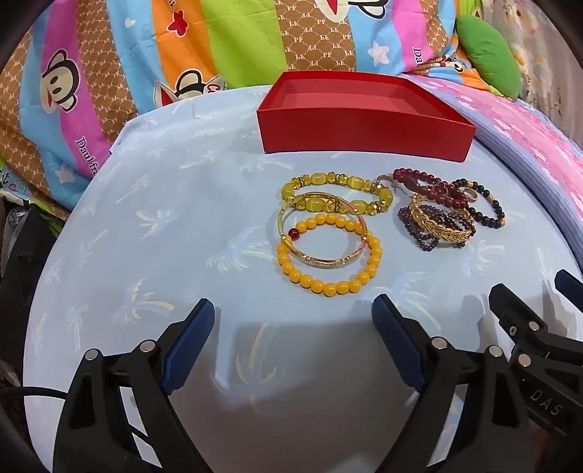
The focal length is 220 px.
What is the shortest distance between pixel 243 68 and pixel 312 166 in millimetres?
326

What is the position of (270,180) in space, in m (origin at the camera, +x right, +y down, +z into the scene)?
(-0.019, -0.050, 0.195)

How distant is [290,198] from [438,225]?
4.29 inches

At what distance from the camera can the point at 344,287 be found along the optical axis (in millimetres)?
121

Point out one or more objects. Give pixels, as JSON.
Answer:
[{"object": "yellow crystal bracelet", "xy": [339, 182]}, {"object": "yellow bead bracelet", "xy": [321, 284]}, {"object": "black bead bracelet", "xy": [492, 215]}, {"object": "dark red bead bracelet", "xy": [430, 186]}, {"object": "gold bangle", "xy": [317, 262]}, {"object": "colourful cartoon quilt", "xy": [109, 73]}]

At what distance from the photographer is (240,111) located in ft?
1.092

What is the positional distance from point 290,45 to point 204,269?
433 mm

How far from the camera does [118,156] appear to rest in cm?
29.9

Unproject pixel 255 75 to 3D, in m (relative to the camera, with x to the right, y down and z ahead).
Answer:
(-0.071, -0.322, 0.359)

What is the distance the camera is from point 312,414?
82mm

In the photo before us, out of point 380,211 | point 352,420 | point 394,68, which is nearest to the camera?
point 352,420

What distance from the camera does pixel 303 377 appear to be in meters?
0.095

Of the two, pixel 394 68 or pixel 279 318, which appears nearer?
pixel 279 318

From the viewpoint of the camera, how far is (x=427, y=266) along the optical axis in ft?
0.416

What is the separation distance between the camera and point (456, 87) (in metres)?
0.349

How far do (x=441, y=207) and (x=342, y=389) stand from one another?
146mm

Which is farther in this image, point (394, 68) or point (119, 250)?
point (394, 68)

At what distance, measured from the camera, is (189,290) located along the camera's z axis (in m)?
0.132
